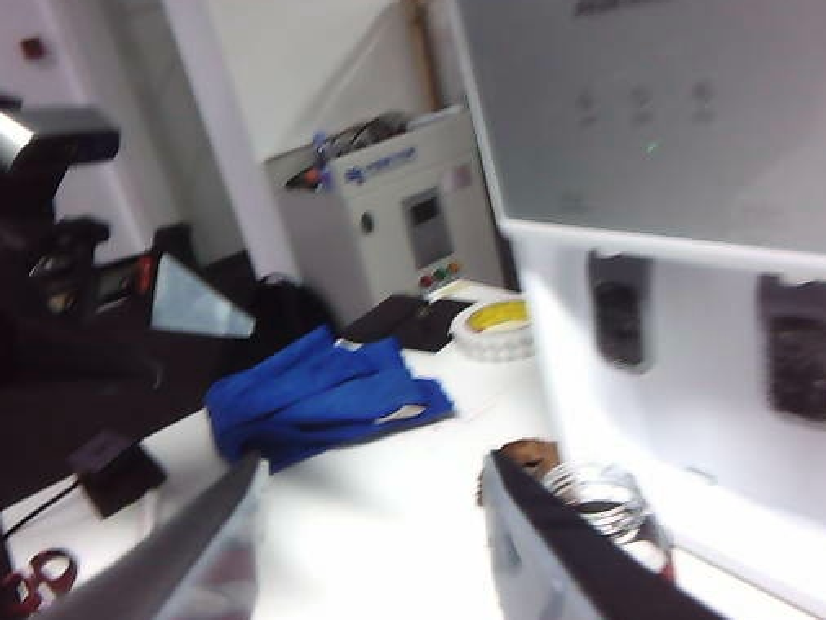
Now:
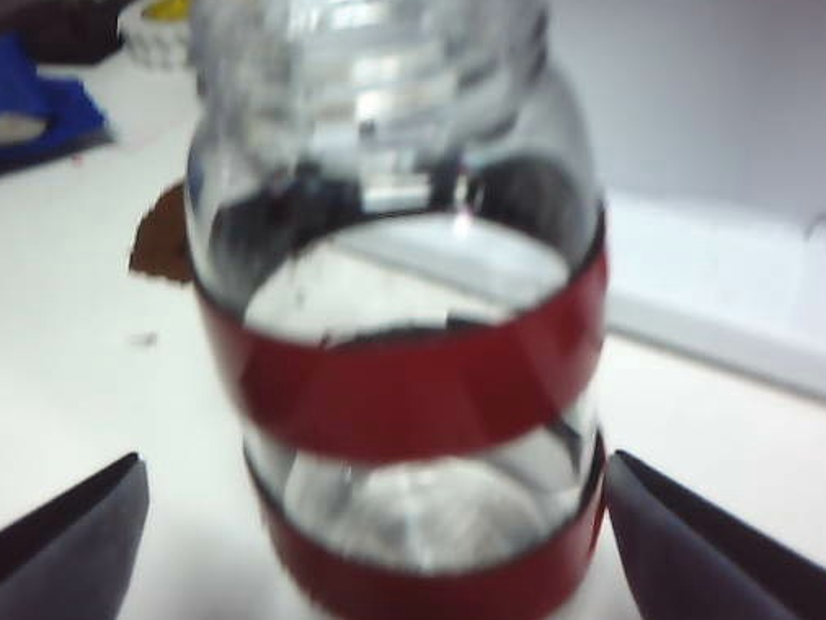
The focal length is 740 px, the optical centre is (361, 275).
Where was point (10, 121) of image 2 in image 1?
[407, 409]
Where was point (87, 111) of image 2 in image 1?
[443, 400]
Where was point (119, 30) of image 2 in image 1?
[451, 331]
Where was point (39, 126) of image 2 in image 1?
[420, 410]
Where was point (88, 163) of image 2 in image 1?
[445, 431]
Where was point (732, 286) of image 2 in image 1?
[783, 556]
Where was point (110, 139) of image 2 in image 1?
[454, 415]
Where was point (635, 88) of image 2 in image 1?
[733, 452]
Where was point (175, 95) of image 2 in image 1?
[490, 381]
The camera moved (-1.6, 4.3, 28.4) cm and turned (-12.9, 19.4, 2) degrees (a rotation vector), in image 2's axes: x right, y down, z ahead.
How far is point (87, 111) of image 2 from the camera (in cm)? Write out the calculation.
Match in image 1: (443, 400)
Lens distortion: small
With the camera's turn undone = (443, 400) rotated by (12.9, -19.4, -2) degrees = (190, 233)
Parallax in y = 233 − 111 = 122 px
Pixels from centre = 233 − 275 = -42 px
Depth = (focal length × move down − pixels from centre × move ahead) / parallax = (740 × 4.3 − (-42) × 28.4) / 122 = (3182 − (-1192.8)) / 122 = 4374.8 / 122 = 35.9 cm
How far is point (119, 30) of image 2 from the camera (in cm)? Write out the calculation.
Match in image 1: (451, 331)
Lens distortion: small
With the camera's turn undone = (451, 331) rotated by (12.9, -19.4, -2) degrees = (195, 163)
Parallax in y = 163 − 30 = 133 px
Pixels from centre = 163 − 275 = -112 px
Depth = (focal length × move down − pixels from centre × move ahead) / parallax = (740 × 4.3 − (-112) × 28.4) / 133 = (3182 − (-3180.8)) / 133 = 6362.8 / 133 = 47.8 cm
